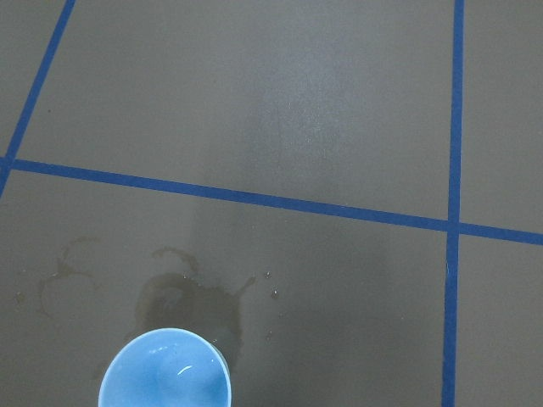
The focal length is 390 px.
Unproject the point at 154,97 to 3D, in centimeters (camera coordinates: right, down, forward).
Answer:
(-11.0, -9.8, 37.0)

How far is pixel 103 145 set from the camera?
35.7cm

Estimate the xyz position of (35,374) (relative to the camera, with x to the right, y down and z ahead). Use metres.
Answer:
(-0.185, 0.135, 0.304)

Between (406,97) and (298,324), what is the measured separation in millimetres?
231

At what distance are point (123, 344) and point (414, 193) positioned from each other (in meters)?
0.27

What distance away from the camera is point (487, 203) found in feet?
1.12

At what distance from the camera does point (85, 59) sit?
0.38 metres

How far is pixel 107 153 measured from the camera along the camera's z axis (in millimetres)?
354

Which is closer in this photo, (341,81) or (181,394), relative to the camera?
(181,394)

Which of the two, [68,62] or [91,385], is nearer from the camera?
[91,385]

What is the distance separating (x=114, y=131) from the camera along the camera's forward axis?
1.184ft

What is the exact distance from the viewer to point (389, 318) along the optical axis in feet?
1.03

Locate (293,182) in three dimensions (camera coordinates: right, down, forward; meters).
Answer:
(0.019, -0.017, 0.346)

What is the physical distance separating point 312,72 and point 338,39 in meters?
0.05

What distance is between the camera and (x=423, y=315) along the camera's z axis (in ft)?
1.04

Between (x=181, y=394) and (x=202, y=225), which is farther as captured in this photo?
(x=202, y=225)

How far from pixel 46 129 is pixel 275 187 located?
21.9cm

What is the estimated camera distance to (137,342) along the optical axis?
0.24 metres

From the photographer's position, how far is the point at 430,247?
33.1 cm

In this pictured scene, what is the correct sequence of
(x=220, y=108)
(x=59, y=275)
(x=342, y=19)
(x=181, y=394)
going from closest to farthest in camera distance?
(x=181, y=394)
(x=59, y=275)
(x=220, y=108)
(x=342, y=19)

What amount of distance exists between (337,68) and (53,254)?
30.6 centimetres

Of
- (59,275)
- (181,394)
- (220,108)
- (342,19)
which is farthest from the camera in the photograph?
(342,19)

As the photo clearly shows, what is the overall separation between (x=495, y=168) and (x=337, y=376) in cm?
22.8
